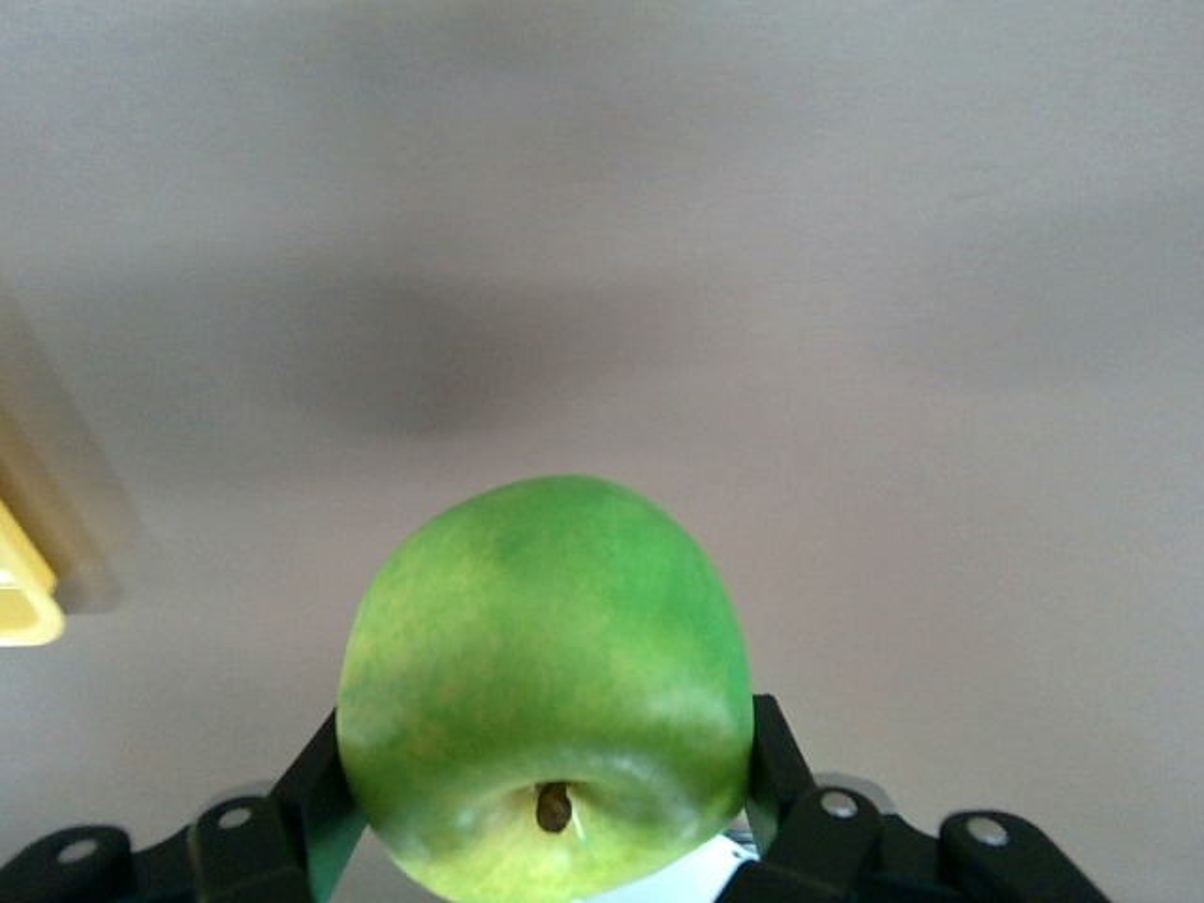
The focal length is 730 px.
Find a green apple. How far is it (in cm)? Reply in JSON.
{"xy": [546, 695], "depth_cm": 11.4}
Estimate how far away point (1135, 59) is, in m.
0.267
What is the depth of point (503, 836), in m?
0.128
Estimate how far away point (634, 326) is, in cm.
34.3
